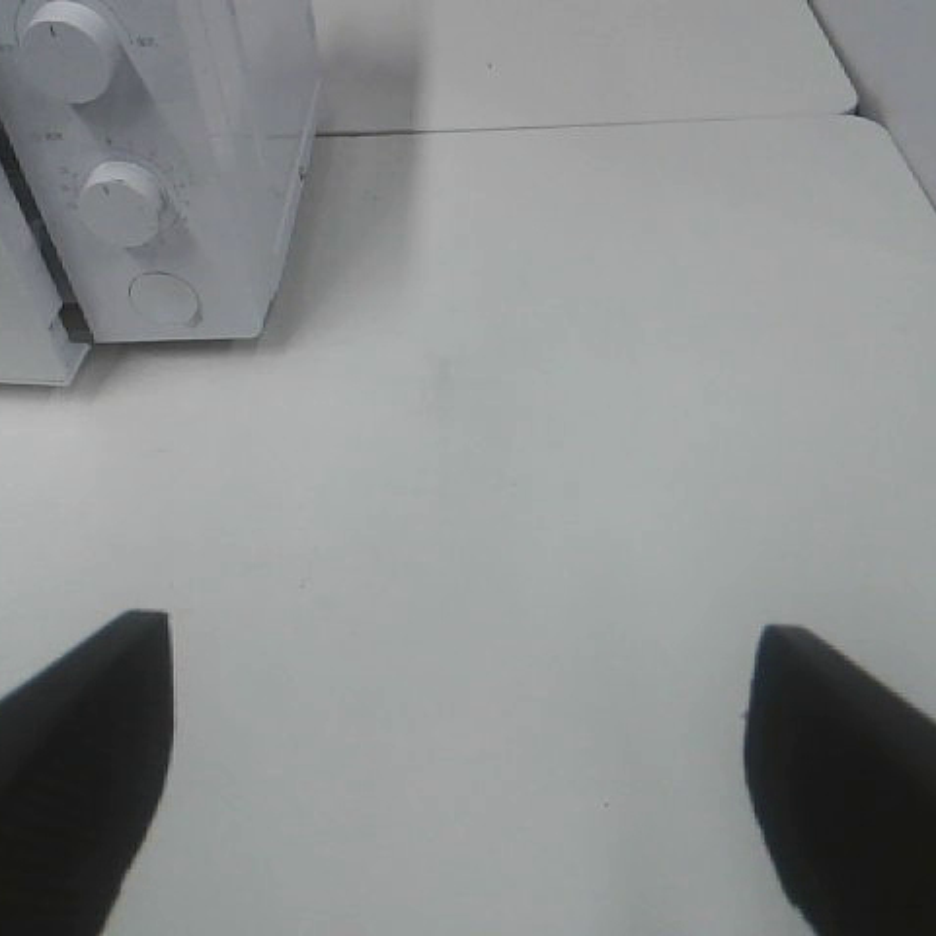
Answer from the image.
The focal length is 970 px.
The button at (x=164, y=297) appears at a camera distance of 50.7 cm.
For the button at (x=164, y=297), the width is 3.4 cm.
